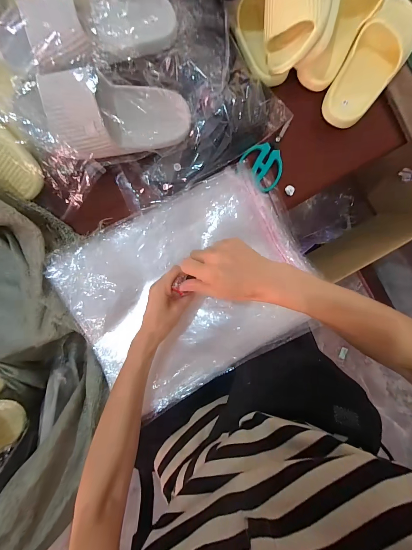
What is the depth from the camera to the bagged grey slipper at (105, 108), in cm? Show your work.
Edges: (19, 99), (183, 140)
True size across the line of sight ≈ 26.9 cm
Apparent size = √((183 - 19)² + (140 - 99)²) = 169 px
Focal length ≈ 260 px
Depth = focal length × true size / apparent size = 260 × 26.9 / 169 = 41.4 cm
